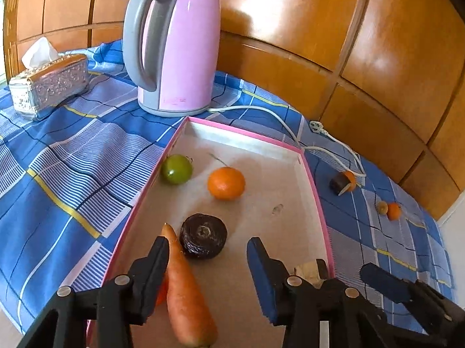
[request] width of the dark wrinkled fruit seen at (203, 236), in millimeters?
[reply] 40mm
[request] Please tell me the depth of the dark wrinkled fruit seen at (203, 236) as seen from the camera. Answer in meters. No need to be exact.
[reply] 0.16m
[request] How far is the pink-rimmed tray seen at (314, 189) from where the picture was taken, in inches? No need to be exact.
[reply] 9in
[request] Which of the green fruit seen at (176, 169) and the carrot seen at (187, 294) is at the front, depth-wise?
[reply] the carrot
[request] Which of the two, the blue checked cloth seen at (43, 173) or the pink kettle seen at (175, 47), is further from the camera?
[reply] the pink kettle
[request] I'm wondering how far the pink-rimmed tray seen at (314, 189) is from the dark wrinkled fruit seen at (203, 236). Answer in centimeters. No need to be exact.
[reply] 16cm
